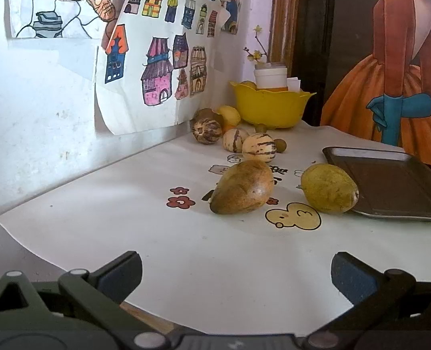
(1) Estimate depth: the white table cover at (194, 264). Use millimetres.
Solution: 228 millimetres
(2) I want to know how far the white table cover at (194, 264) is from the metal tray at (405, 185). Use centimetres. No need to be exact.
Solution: 39 centimetres
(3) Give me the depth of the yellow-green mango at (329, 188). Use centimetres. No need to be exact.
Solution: 30 centimetres
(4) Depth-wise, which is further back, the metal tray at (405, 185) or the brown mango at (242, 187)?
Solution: the metal tray
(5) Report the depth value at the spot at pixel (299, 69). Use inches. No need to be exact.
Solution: 39 inches
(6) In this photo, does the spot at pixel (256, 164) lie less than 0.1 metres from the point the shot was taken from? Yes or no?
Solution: no
